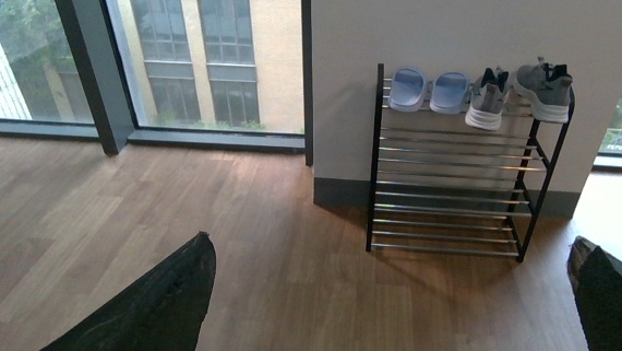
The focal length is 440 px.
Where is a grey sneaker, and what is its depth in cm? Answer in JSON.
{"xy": [488, 96], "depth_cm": 105.6}
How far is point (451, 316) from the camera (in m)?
1.050
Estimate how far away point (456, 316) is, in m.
1.050
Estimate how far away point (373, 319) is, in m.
1.046
